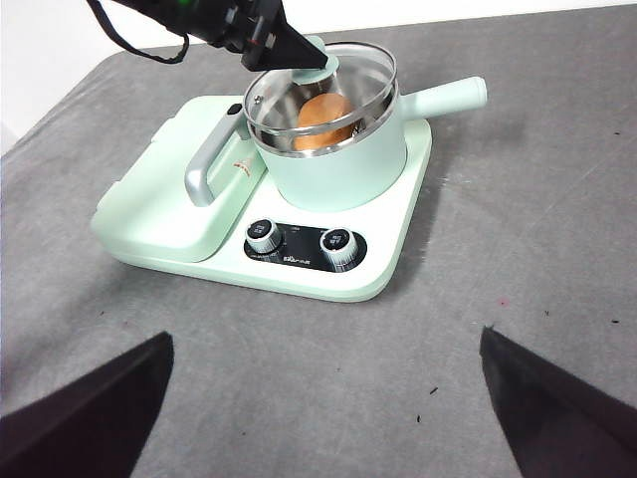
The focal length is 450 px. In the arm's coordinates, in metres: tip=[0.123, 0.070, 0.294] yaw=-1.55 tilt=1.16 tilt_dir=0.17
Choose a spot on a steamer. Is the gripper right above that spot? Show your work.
Steamer: pixel (338, 169)
Going straight down, the gripper lands: below the picture
Error right in the picture ≈ -0.037 m
Error up in the picture ≈ 0.279 m
Picture right, in the arm's axes = (cos(yaw), sin(yaw)) = (cos(-1.55), sin(-1.55)) = (0.021, -1.000)
Picture up, in the arm's axes = (-sin(yaw), cos(yaw)) = (1.000, 0.021)
Move = error right × picture right + error up × picture up = -0.037 × (0.021, -1.000) + 0.279 × (1.000, 0.021) = (0.278, 0.043) m
Target = tip + move = (0.123, 0.070) + (0.278, 0.043) = (0.401, 0.113) m
Length of the move = √(0.278² + 0.043²) = 0.281 m
Lined up (within 0.02 m)? 0.281 ≥ 0.02, so no
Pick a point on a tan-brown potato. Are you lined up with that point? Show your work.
Tan-brown potato: pixel (323, 119)
Going straight down, the gripper lands: below the picture
Error right in the picture ≈ -0.041 m
Error up in the picture ≈ 0.317 m
Picture right, in the arm's axes = (cos(yaw), sin(yaw)) = (cos(-1.55), sin(-1.55)) = (0.021, -1.000)
Picture up, in the arm's axes = (-sin(yaw), cos(yaw)) = (1.000, 0.021)
Move = error right × picture right + error up × picture up = -0.041 × (0.021, -1.000) + 0.317 × (1.000, 0.021) = (0.316, 0.048) m
Target = tip + move = (0.123, 0.070) + (0.316, 0.048) = (0.439, 0.118) m
Length of the move = √(0.316² + 0.048²) = 0.320 m
Lined up (within 0.02 m)? 0.320 ≥ 0.02, so no
